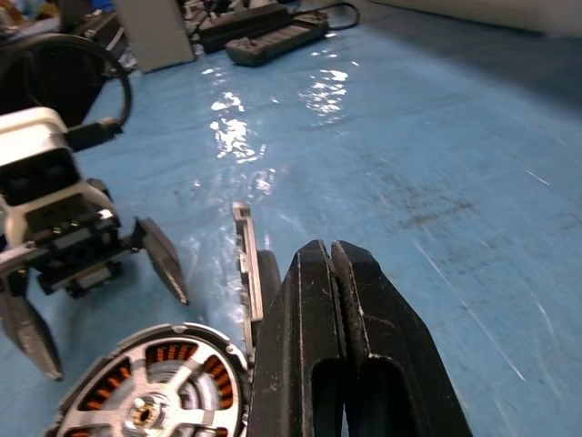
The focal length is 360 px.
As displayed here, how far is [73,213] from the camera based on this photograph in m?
0.224

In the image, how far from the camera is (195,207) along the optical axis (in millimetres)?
325

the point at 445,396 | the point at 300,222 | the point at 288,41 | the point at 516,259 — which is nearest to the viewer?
the point at 445,396

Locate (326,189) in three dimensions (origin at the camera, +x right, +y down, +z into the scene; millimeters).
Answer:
(34, -26, 312)

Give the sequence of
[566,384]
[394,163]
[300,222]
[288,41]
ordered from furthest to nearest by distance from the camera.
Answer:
1. [288,41]
2. [394,163]
3. [300,222]
4. [566,384]

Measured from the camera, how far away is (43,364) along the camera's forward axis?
0.618 feet

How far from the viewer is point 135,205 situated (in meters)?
0.345

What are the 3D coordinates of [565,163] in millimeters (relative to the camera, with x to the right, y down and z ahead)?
(223, -45, 285)

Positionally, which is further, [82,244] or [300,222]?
[300,222]

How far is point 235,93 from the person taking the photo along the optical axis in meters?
0.537

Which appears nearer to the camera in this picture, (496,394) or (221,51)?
(496,394)

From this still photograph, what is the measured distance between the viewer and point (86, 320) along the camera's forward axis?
241mm

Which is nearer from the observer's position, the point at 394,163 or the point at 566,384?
the point at 566,384

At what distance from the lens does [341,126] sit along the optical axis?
399mm

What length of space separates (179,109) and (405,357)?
534mm

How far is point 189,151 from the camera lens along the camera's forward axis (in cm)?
41.6

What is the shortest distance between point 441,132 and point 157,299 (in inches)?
11.79

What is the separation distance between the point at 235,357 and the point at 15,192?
0.157 m

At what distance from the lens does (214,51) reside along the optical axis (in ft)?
2.454

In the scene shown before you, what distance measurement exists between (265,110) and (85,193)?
0.939ft

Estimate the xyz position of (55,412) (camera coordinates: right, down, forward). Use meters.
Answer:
(-0.128, 0.107, 0.196)

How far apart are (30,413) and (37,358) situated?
0.036 m

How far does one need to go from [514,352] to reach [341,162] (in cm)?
21.3
